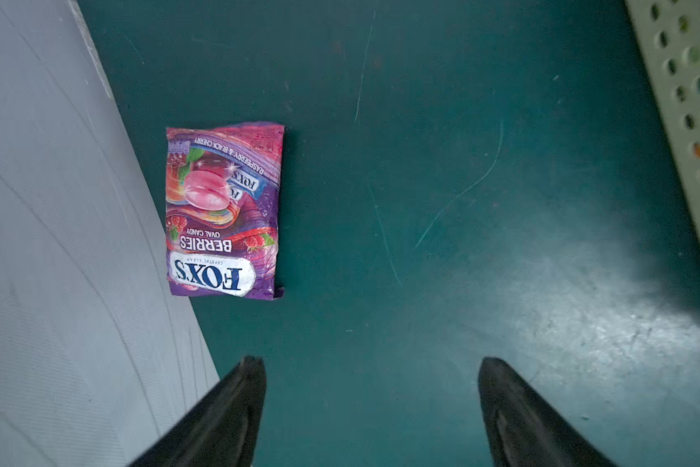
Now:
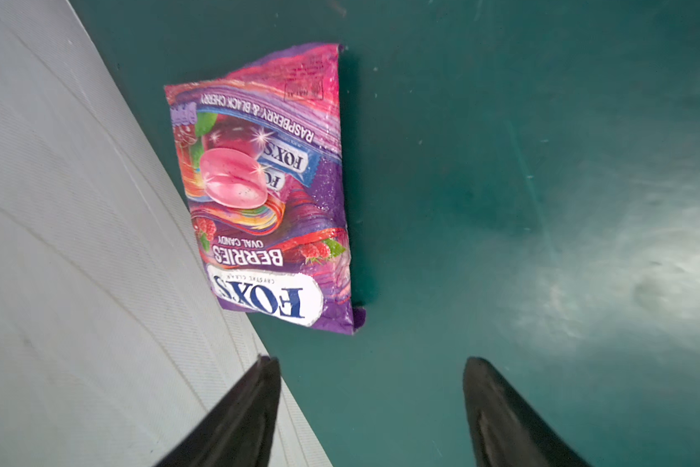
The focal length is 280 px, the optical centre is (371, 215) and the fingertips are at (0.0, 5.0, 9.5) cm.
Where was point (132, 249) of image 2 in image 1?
[105, 240]
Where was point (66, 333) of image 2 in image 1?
[43, 293]
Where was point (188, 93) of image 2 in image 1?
[185, 135]
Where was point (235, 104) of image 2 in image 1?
[218, 146]
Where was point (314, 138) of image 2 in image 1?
[264, 172]
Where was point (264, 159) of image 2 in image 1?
[231, 180]
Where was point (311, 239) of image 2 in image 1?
[253, 233]
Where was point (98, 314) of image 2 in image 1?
[70, 284]
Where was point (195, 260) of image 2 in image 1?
[152, 258]
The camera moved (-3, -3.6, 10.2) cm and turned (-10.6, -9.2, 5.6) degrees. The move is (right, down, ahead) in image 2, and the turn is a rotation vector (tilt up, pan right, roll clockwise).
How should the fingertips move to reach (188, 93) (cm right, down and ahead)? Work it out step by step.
Match in image 1: (185, 135)
Lens distortion: small
Without the rotation = (185, 135) rotated by (10.6, 9.2, -5.6) degrees = (226, 102)
Shift in x = 226 - 188 = 38 px
Pixels from centre = 226 - 371 = -145 px
Depth = (focal length * move right - pixels from centre * move ahead) / shift = (280 * (-3) - (-145) * 10.2) / 38 = (-840 - (-1479)) / 38 = 639 / 38 = 16.8 cm
Right of the camera ≈ -11.0 cm
Down from the camera ≈ -6.9 cm
Offset = (right, down, depth) - fingertips = (-11.0, -6.9, 16.8) - (0.0, 5.0, 9.5) = (-11.0, -11.9, 7.3) cm
Is that point where the fingertips would close? no
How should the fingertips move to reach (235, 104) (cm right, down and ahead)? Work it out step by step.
Match in image 1: (218, 146)
Lens distortion: small
Without the rotation = (218, 146) rotated by (10.6, 9.2, -5.6) degrees = (257, 109)
Shift in x = 257 - 235 = 22 px
Pixels from centre = 257 - 371 = -114 px
Depth = (focal length * move right - pixels from centre * move ahead) / shift = (280 * (-3) - (-114) * 10.2) / 22 = (-840 - (-1162.8)) / 22 = 322.8 / 22 = 14.7 cm
Right of the camera ≈ -7.2 cm
Down from the camera ≈ -5.5 cm
Offset = (right, down, depth) - fingertips = (-7.2, -5.5, 14.7) - (0.0, 5.0, 9.5) = (-7.2, -10.5, 5.2) cm
Is that point where the fingertips would close? no
